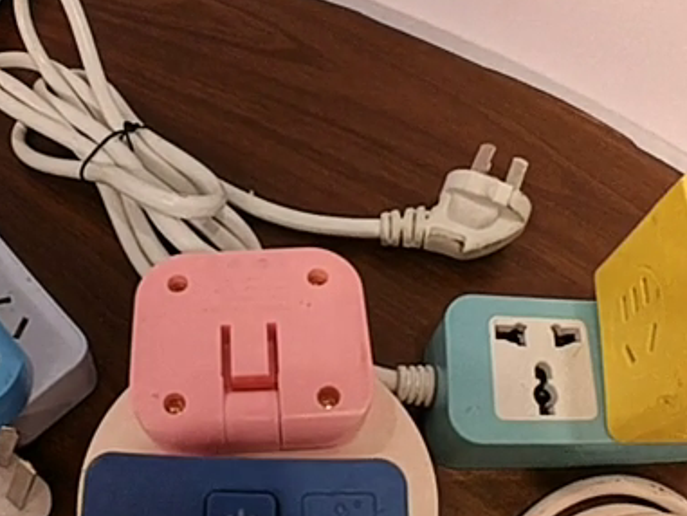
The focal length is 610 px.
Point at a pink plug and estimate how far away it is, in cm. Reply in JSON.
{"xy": [251, 340], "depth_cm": 16.3}
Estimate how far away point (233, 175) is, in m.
0.251
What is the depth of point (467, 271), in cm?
23.0
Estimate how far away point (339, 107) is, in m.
0.273
